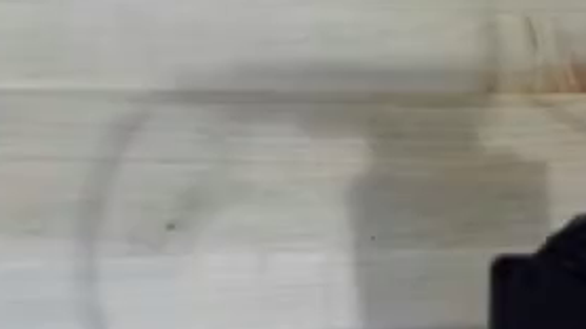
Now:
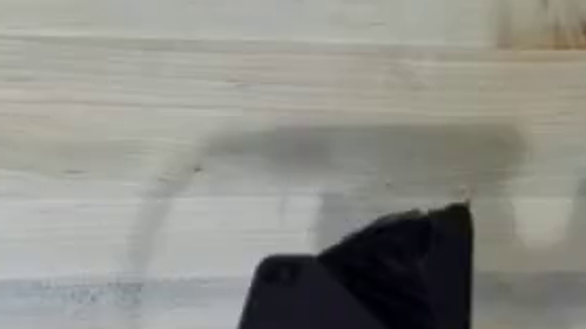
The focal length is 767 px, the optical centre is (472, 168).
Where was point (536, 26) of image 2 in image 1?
[525, 69]
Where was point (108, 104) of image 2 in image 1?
[71, 161]
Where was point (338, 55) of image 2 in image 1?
[317, 104]
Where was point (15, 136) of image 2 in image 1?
out of view
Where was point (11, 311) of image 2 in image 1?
out of view
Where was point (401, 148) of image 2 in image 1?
[384, 200]
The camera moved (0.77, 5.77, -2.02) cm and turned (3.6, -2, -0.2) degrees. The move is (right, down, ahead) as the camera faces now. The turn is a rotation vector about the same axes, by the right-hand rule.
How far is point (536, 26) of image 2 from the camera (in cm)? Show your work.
Match in image 1: (525, 69)
Lens distortion: small
With the camera's turn undone = (525, 69) rotated by (-3.6, 2, 0.2) degrees = (552, 118)
Parallax in y = 118 - 26 = 92 px
Pixels from centre = 118 - 168 = -50 px
Depth = (focal length * move down - pixels from centre * move ahead) / parallax = (767 * 5.77 - (-50) * (-2.02)) / 92 = (4425.59 - 101) / 92 = 4324.59 / 92 = 47.0 cm
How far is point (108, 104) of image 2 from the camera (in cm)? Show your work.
Match in image 1: (71, 161)
Lens distortion: small
With the camera's turn undone = (71, 161) rotated by (-3.6, 2, 0.2) degrees = (104, 208)
Parallax in y = 208 - 104 = 104 px
Pixels from centre = 208 - 168 = 40 px
Depth = (focal length * move down - pixels from centre * move ahead) / parallax = (767 * 5.77 - 40 * (-2.02)) / 104 = (4425.59 - (-80.8)) / 104 = 4506.39 / 104 = 43.3 cm
